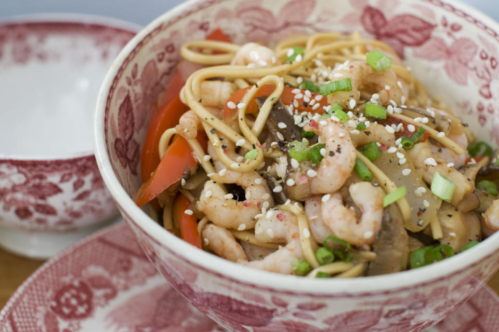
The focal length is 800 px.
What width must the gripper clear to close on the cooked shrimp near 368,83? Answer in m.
0.016 m
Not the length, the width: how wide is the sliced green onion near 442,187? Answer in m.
0.008 m
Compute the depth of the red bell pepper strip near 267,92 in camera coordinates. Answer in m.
0.332 m
